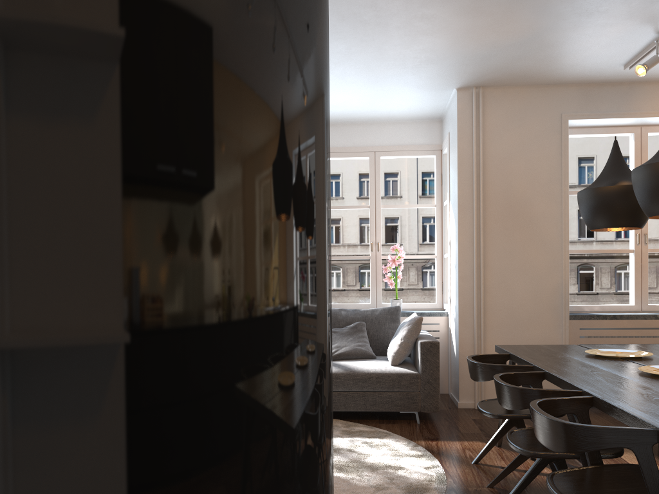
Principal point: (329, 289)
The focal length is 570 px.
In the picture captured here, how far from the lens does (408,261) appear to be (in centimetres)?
5870

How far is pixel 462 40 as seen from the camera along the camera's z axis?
3.95m

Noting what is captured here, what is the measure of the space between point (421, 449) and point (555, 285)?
2094 millimetres

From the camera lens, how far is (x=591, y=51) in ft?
13.7

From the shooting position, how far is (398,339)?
186 inches

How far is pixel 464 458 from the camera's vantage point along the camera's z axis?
3.58m

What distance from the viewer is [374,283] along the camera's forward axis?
19.6ft

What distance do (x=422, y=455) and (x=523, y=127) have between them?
2.98 metres

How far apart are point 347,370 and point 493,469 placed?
1.47 metres

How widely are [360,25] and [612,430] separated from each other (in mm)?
2976

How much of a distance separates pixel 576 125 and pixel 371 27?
2.33m

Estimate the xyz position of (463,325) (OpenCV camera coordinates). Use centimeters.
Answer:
(117, 32, 498)

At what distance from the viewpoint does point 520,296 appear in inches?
195

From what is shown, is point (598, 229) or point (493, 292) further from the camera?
point (493, 292)

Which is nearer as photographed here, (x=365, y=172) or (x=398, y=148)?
(x=398, y=148)

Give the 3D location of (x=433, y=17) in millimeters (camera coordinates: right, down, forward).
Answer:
(656, -1721, 3590)

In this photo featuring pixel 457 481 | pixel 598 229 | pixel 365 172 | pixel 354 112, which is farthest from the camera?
pixel 365 172

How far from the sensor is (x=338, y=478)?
3.21 meters

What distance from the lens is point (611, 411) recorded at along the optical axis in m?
2.05

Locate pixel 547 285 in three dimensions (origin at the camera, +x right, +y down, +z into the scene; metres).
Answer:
(1.88, -0.04, 4.92)

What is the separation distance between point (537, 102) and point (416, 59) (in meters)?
1.30

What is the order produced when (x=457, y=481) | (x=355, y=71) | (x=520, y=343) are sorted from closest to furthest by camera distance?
(x=457, y=481) < (x=355, y=71) < (x=520, y=343)
